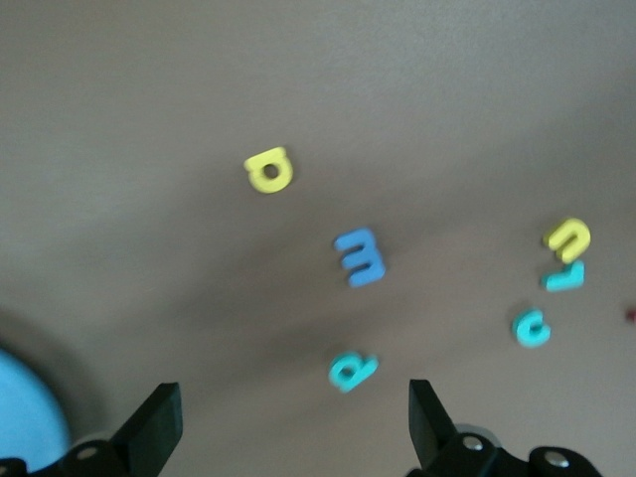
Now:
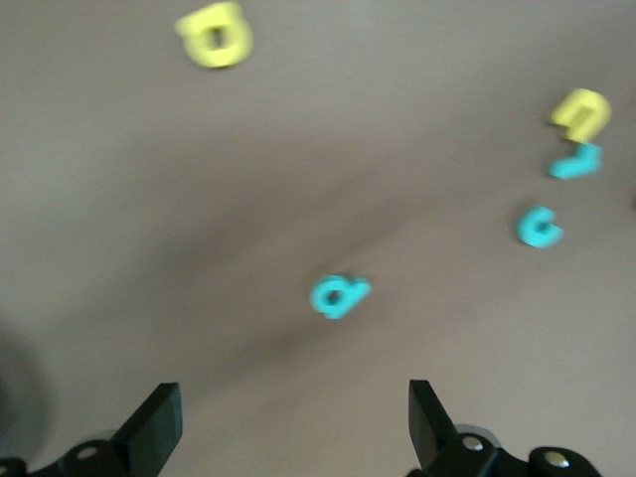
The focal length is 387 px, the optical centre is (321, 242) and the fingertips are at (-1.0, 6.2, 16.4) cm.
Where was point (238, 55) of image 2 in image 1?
[282, 183]
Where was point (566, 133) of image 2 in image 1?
[555, 252]
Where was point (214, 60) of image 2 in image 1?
[266, 188]
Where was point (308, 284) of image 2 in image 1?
[329, 359]
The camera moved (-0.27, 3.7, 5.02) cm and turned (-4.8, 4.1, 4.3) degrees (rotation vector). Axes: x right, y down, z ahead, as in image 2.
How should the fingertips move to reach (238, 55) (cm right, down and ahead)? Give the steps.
Same point in image 1: (282, 183)
Lens distortion: small
Without the rotation = (282, 183) rotated by (4.8, -4.1, -4.3) degrees = (247, 153)
Parallax in y = 153 - 55 = 98 px
Pixels from centre = 153 - 242 = -89 px
Depth = (focal length * move down - pixels from centre * move ahead) / parallax = (387 * 3.7 - (-89) * 5.02) / 98 = (1431.9 - (-446.78)) / 98 = 1878.68 / 98 = 19.2 cm
Right of the camera = (x - centre x) * depth / focal length = (238 - 321) * 19.2 / 387 = -4.1 cm
Down from the camera = (y - centre y) * depth / focal length = (55 - 242) * 19.2 / 387 = -9.3 cm
Offset = (right, down, depth) - fingertips = (-4.1, -9.3, 19.2) - (-1.0, 6.2, 16.4) = (-3.1, -15.5, 2.8) cm
If I closed now, would that point be between the fingertips? no
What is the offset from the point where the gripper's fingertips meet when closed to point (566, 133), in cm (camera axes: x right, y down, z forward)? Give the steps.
Same point in image 1: (555, 252)
Lens distortion: small
Without the rotation = (555, 252) rotated by (4.8, -4.1, -4.3) degrees = (518, 204)
Parallax in y = 204 - 133 = 71 px
Pixels from centre = 204 - 242 = -38 px
Depth = (focal length * move down - pixels from centre * move ahead) / parallax = (387 * 3.7 - (-38) * 5.02) / 71 = (1431.9 - (-190.76)) / 71 = 1622.66 / 71 = 22.9 cm
Right of the camera: about 14.8 cm
Down from the camera: about -6.5 cm
Offset = (right, down, depth) - fingertips = (14.8, -6.5, 22.9) - (-1.0, 6.2, 16.4) = (15.8, -12.7, 6.5) cm
If I closed now, would that point be between the fingertips? no
